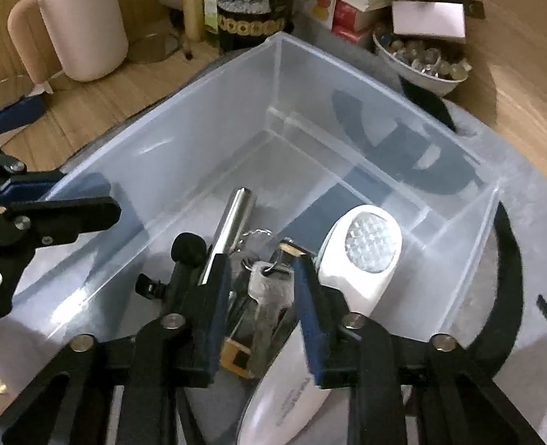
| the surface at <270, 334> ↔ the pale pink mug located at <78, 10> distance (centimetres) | 31.4 |
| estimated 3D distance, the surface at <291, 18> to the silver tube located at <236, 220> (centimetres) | 20.7 |
